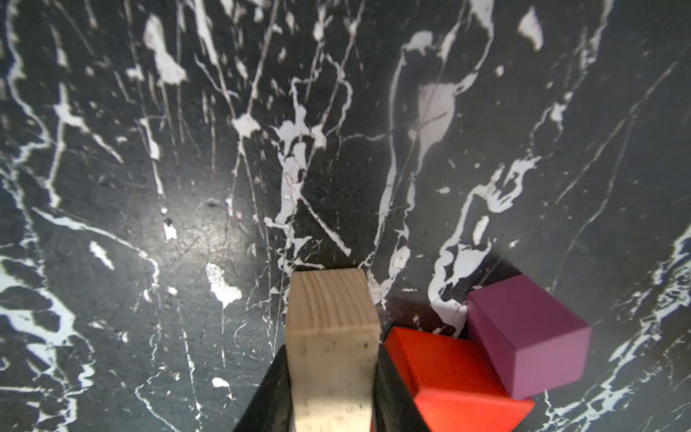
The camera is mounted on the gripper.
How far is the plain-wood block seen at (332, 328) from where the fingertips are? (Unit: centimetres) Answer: ~3.0 cm.
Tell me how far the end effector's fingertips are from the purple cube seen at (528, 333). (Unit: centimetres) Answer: ~6.7 cm.
